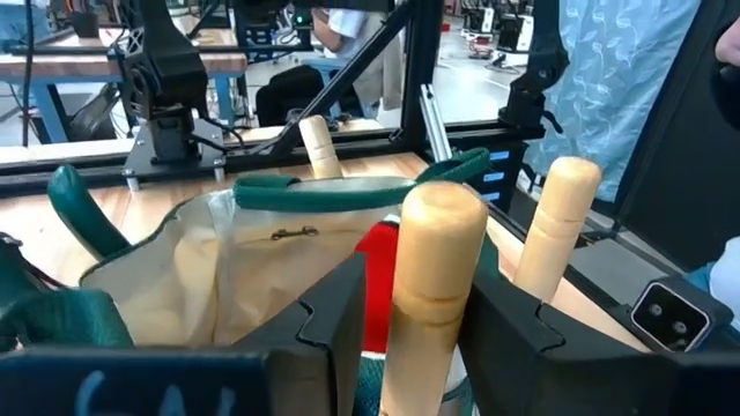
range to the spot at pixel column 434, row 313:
8.8 centimeters
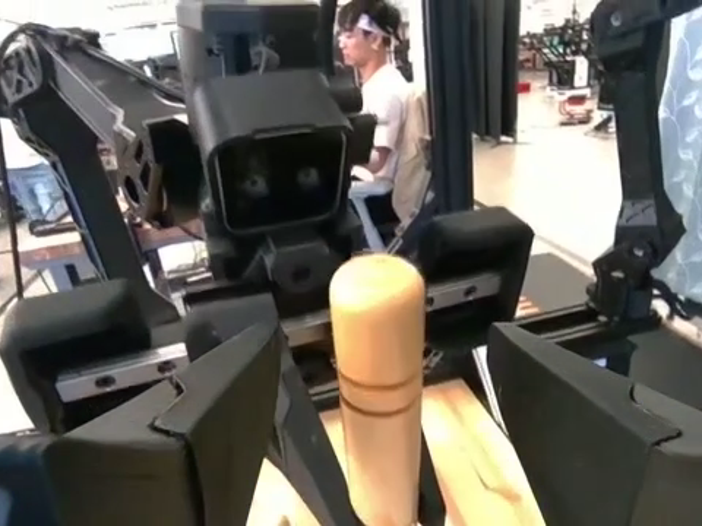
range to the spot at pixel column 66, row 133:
42.6 centimeters
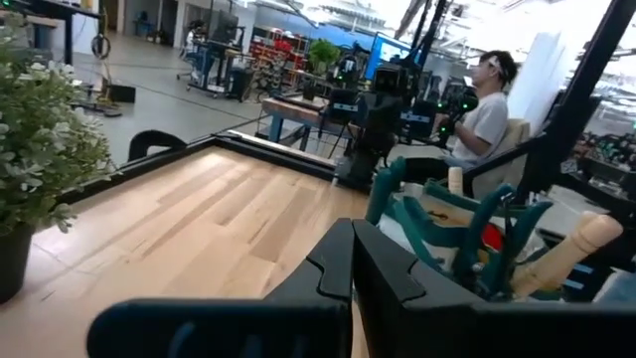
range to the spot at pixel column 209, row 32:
437.7 centimeters
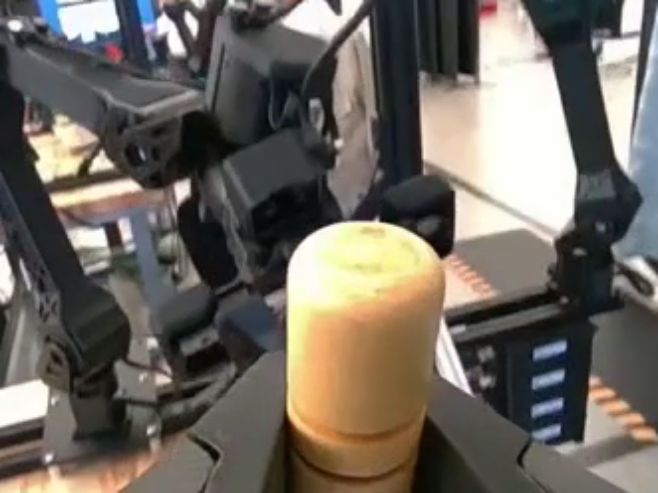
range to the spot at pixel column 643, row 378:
199.8 centimeters
